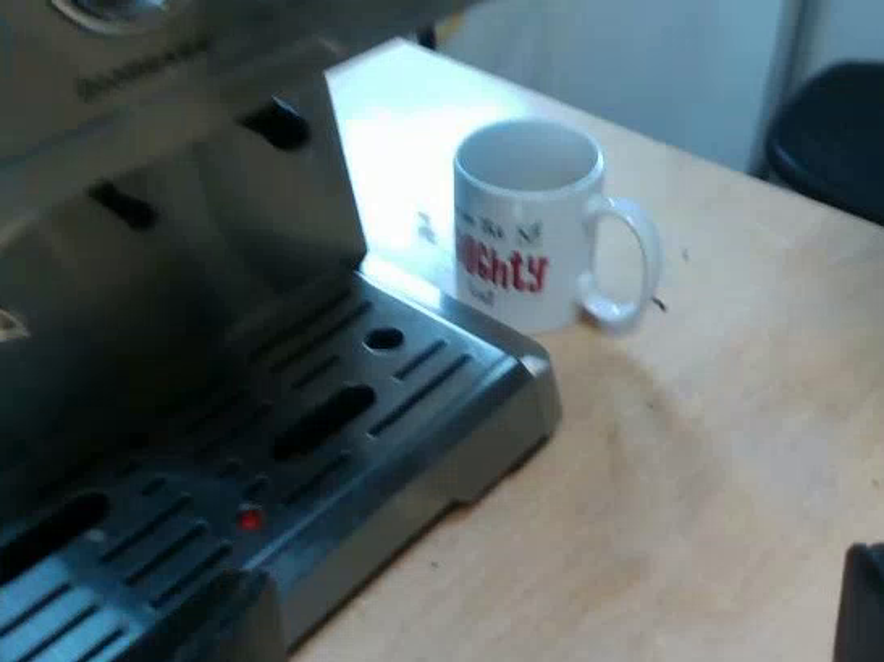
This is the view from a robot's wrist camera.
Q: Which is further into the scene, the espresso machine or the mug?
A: mug
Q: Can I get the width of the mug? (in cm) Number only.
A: 10.6
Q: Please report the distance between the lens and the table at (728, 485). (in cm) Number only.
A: 47.8
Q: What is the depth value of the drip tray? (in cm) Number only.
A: 42.5
